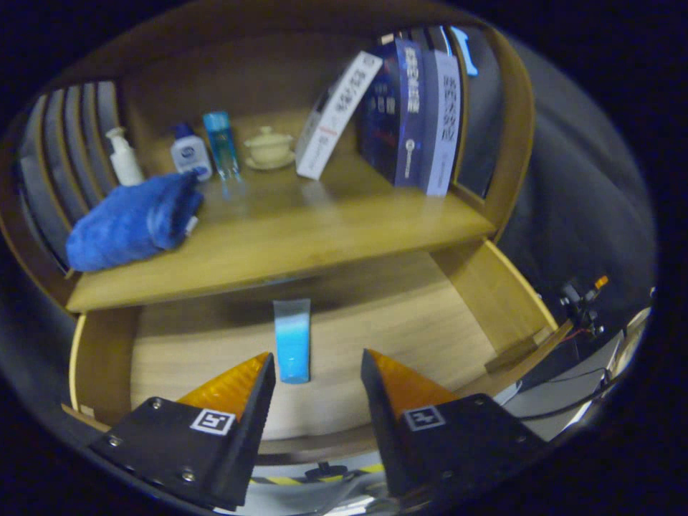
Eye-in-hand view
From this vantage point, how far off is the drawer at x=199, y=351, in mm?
236

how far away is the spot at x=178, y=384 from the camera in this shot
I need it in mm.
195

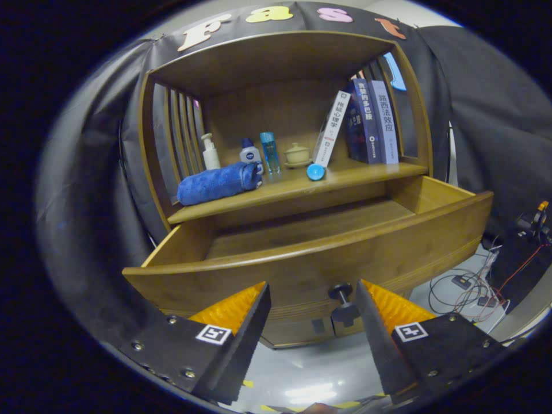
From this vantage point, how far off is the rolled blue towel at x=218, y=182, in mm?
349

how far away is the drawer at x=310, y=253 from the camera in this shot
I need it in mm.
155

